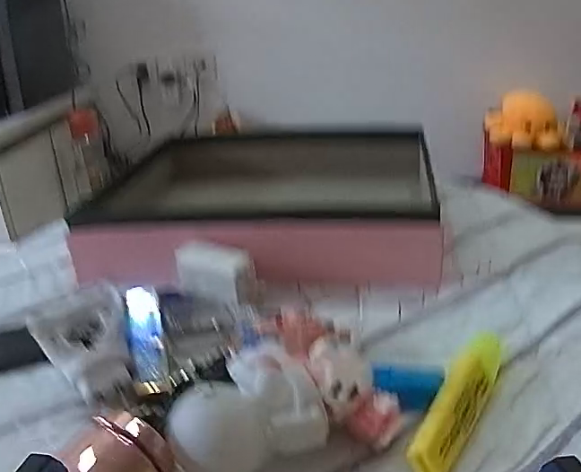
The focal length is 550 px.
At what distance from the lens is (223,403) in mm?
217

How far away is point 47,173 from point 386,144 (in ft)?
3.296

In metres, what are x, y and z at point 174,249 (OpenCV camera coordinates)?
(-0.083, 0.008, 0.390)

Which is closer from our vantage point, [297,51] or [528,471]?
[528,471]

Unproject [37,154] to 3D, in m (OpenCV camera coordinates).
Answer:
(-0.608, -0.209, 1.232)

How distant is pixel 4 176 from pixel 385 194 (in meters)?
0.931

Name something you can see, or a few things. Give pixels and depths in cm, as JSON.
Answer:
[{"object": "yellow highlighter", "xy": [458, 408], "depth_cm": 23.4}, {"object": "blue bar", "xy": [404, 383], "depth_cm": 26.5}, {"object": "white ball", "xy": [218, 435], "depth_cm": 21.1}, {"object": "black case", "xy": [12, 352], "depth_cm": 31.7}, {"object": "pink-and-white toy", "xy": [346, 386], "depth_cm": 23.2}]

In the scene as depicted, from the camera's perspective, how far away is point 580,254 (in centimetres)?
39.6

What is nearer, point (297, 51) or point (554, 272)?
point (554, 272)

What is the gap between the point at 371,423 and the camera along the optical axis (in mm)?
232

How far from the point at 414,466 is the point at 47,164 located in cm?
127.9

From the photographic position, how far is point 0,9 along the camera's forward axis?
1.121 m

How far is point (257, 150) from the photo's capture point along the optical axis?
0.590 metres

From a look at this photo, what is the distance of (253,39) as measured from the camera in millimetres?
1422

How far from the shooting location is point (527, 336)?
0.305 m

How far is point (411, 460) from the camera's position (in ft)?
0.702

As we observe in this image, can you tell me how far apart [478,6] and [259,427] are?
1378 mm

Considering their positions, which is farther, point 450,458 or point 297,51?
point 297,51
